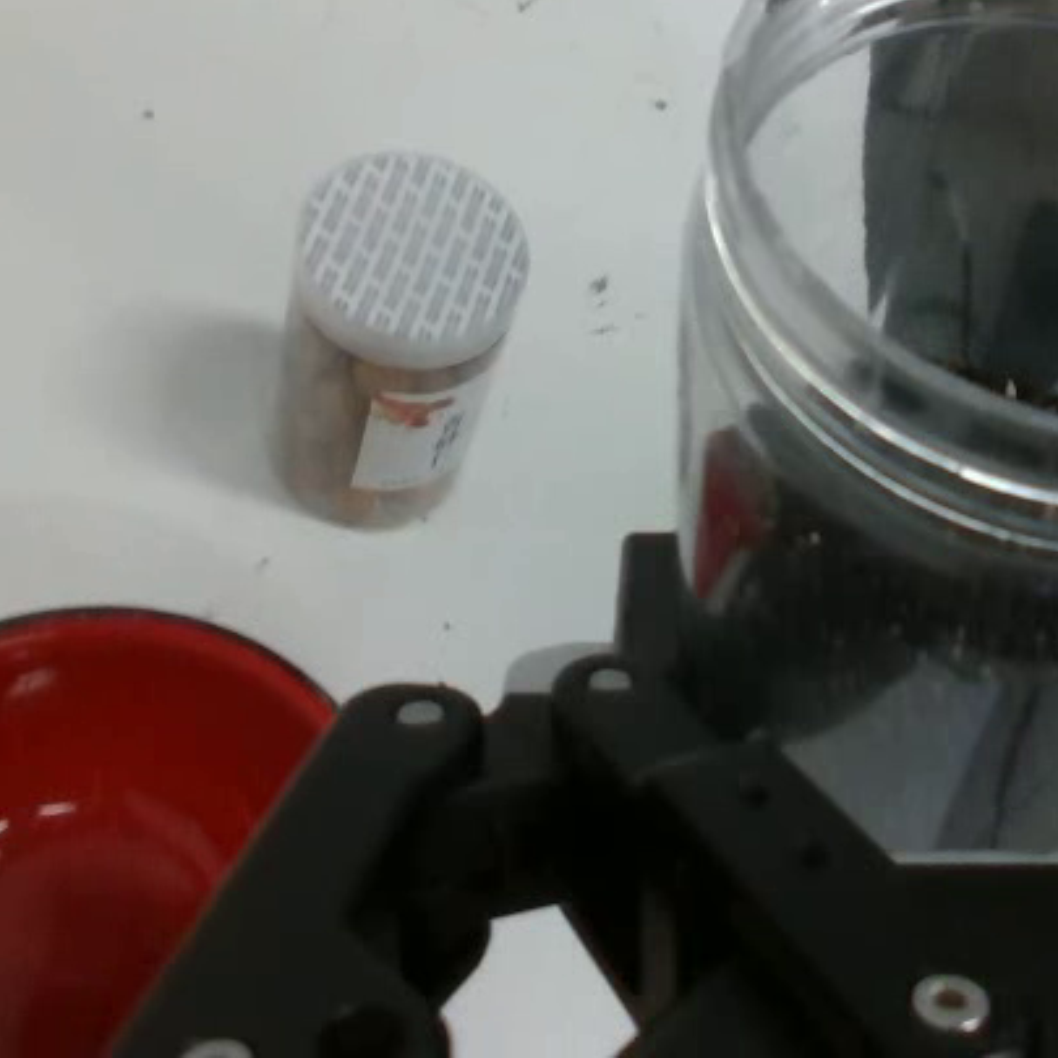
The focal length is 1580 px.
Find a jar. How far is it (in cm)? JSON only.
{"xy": [408, 246], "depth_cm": 43.8}
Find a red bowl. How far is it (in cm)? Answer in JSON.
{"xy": [43, 790], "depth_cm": 44.3}
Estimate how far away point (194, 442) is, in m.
0.521
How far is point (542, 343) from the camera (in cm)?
57.7
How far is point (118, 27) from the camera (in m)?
0.596
